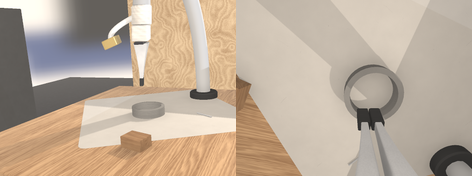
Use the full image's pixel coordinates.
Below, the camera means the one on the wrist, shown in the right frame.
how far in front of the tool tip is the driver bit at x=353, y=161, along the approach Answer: ~7.5 cm
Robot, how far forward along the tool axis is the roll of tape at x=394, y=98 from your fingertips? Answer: ~7.7 cm
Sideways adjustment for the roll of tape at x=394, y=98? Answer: right 5.5 cm
